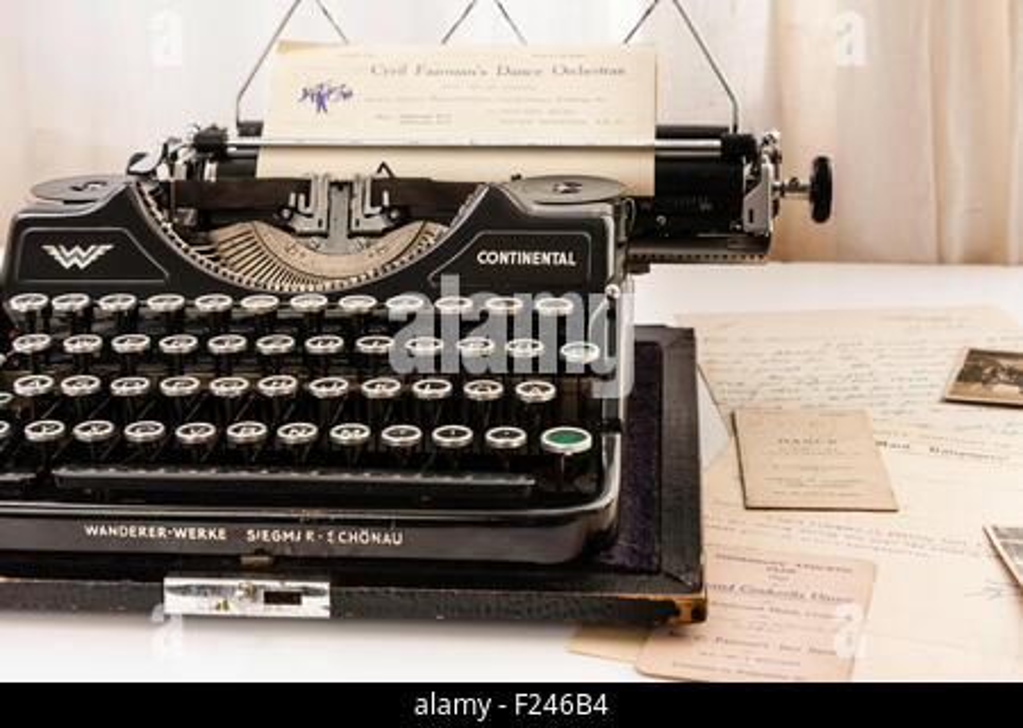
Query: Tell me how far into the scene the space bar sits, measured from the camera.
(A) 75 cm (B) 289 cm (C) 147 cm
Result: (A) 75 cm
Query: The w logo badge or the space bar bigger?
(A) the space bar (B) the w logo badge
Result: (A) the space bar
